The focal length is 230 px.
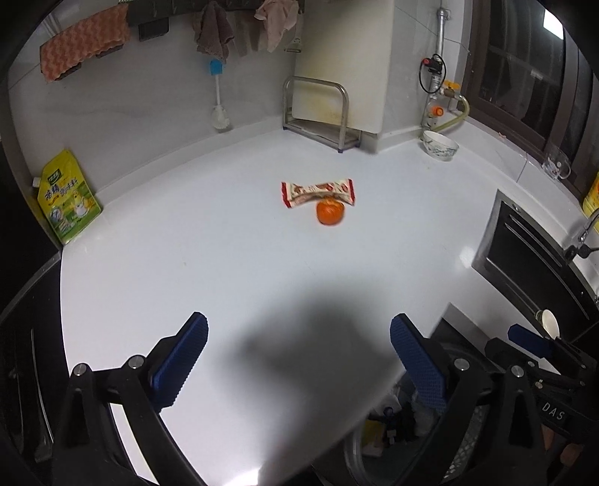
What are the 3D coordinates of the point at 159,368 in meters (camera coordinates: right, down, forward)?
(-0.049, 0.042, 0.062)

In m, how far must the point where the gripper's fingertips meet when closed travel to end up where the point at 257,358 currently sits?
0.119

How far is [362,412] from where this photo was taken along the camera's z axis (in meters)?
0.177

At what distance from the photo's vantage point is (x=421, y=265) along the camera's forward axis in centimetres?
29.6

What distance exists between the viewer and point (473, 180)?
0.497 meters

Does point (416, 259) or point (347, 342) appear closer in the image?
point (347, 342)

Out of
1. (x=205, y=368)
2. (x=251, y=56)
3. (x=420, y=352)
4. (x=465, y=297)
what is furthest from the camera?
(x=251, y=56)

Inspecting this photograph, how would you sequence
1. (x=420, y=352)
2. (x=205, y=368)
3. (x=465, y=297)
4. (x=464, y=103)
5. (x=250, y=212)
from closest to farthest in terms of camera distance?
(x=420, y=352) < (x=205, y=368) < (x=465, y=297) < (x=250, y=212) < (x=464, y=103)

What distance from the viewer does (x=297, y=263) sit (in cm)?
29.3

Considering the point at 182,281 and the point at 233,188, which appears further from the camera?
the point at 233,188

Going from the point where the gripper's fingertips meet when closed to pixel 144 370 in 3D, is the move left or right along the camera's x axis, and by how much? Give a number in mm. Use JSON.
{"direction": "left", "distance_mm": 55}

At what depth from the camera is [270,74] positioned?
0.463 m

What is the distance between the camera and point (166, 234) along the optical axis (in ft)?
1.050

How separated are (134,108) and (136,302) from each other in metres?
0.387

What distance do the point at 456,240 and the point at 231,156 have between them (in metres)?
0.505

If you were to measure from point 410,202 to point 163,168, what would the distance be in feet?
1.765

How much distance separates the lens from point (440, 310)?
24.9cm

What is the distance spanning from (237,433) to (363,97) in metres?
0.580

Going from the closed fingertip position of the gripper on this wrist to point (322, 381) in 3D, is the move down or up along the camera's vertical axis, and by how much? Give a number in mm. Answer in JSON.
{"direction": "down", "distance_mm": 94}

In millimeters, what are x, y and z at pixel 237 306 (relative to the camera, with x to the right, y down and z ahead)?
(-71, 64, 250)

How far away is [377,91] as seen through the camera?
0.366 m

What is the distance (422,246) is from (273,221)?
0.767 feet

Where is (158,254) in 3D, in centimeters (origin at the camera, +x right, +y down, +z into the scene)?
(-20.8, 0.6, 29.4)

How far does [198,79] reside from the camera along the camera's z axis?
362 mm

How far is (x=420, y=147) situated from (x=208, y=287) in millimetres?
696

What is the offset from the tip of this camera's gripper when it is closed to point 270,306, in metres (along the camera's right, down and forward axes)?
(-0.033, 0.029, 0.121)

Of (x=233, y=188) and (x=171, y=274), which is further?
(x=233, y=188)
